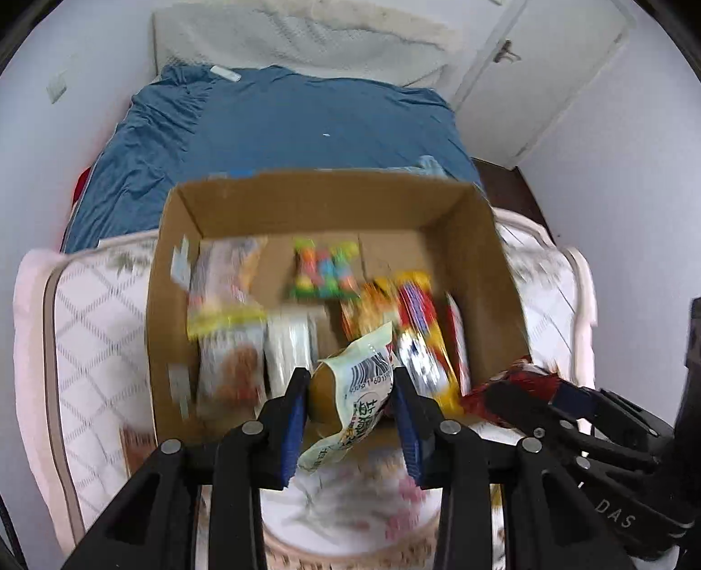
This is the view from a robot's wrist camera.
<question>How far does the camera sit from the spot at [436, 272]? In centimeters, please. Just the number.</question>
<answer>35.5</answer>
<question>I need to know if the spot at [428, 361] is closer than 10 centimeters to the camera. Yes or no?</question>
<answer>No</answer>
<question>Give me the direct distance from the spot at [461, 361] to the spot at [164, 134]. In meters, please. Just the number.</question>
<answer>1.097</answer>
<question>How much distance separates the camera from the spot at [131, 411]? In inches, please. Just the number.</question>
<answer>8.3</answer>
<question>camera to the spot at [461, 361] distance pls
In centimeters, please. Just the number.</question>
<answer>28.1</answer>
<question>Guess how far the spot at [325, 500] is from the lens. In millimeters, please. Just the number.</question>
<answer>234</answer>
